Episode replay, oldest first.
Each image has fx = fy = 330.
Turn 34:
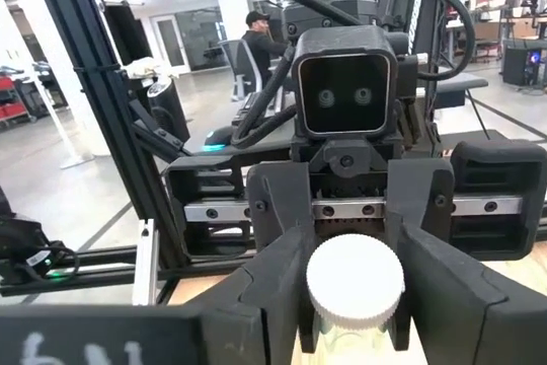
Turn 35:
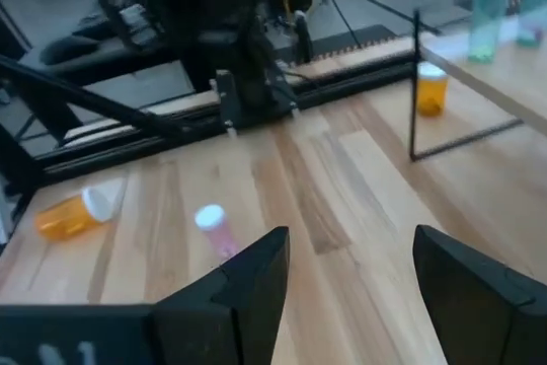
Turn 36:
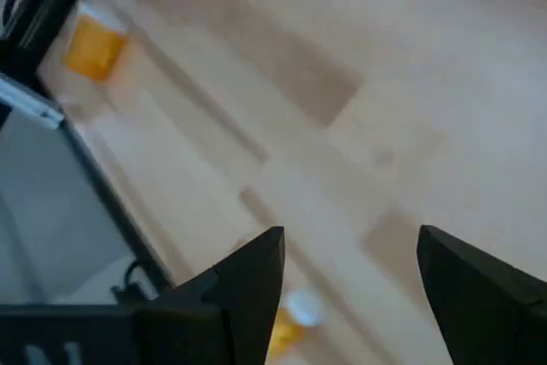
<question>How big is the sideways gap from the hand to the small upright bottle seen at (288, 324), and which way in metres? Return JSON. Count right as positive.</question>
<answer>{"right_m": -0.035}</answer>
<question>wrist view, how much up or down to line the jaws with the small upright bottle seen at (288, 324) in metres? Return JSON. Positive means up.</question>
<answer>{"up_m": -0.120}</answer>
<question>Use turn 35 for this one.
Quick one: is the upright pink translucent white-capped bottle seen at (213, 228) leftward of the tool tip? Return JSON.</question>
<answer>{"estimate": true}</answer>
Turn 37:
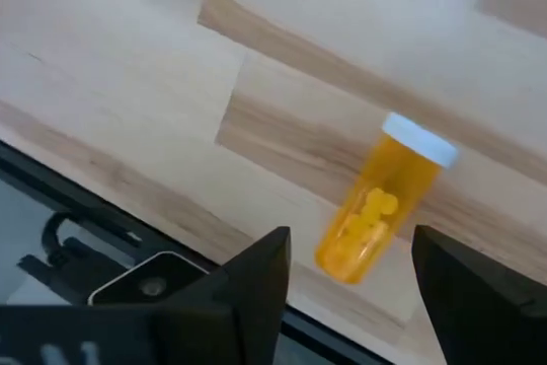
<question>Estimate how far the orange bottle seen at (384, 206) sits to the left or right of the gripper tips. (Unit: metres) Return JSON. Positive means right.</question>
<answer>{"right_m": 0.011}</answer>
